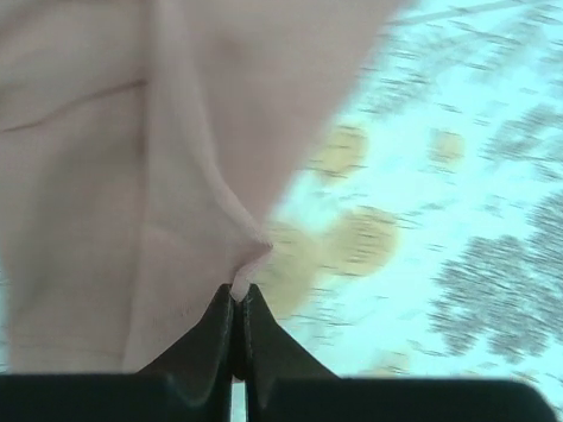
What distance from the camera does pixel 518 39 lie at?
0.613 feet

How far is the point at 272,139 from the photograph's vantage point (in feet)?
0.569

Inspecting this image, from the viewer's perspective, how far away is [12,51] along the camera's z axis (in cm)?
14.5

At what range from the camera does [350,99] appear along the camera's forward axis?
0.580ft

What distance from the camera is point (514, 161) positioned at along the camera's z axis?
0.659ft

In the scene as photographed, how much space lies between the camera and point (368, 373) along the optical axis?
0.212 metres

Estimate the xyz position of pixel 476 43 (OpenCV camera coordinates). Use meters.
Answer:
(0.073, -0.062, 0.183)

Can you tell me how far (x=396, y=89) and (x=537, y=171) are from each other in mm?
75

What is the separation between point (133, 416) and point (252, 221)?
147 mm

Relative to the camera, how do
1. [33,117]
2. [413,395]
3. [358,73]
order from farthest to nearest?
[358,73], [33,117], [413,395]

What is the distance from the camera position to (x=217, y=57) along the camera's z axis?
0.531ft

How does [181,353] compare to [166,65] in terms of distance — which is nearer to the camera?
[181,353]

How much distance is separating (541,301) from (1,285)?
233 millimetres

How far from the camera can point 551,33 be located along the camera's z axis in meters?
0.190

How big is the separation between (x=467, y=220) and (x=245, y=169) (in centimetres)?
9.8

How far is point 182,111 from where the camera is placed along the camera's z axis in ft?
0.533

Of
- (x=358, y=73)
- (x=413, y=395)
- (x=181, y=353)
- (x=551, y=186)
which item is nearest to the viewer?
(x=413, y=395)

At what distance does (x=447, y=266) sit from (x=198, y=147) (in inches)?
4.66

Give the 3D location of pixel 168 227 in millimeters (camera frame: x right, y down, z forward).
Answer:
(-42, 6, 172)

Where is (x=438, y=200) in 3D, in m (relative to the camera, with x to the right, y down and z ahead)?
(0.064, -0.004, 0.197)

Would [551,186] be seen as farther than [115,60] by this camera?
Yes

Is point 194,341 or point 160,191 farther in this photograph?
point 160,191

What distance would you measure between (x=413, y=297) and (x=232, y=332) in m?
0.123
